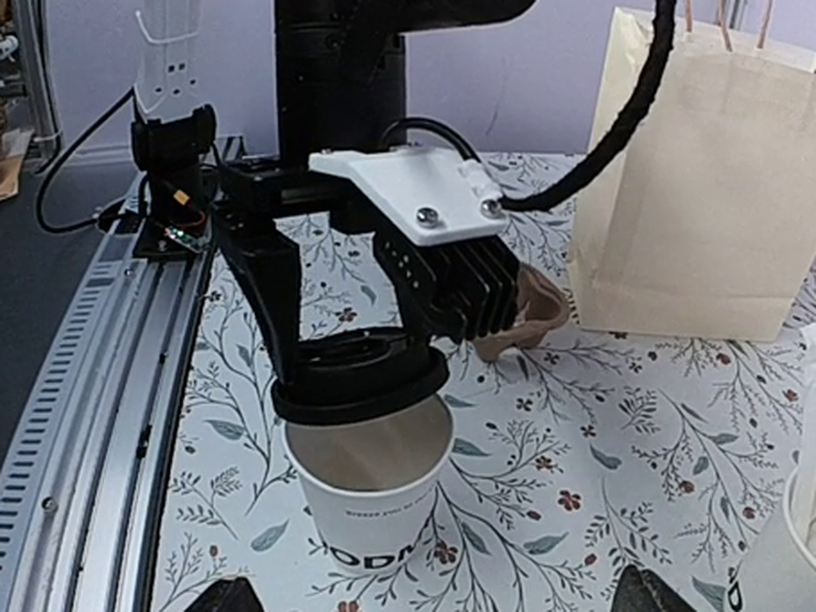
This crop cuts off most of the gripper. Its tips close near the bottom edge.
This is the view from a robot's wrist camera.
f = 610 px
What is the forward (approach-axis) distance from the jaw tips to the floral table cover located at [610, 453]? Answer in mm. -> 280 mm
Left or right: which way must the jaws travel to line up with the brown cup carrier located at [542, 304]? -> right
You're trying to reach the floral table cover located at [610, 453]. Move left or right? -> right
Along the direction of approach, how far does the brown cup carrier located at [542, 304] lie ahead of the tips? Answer in mm. -> 403 mm
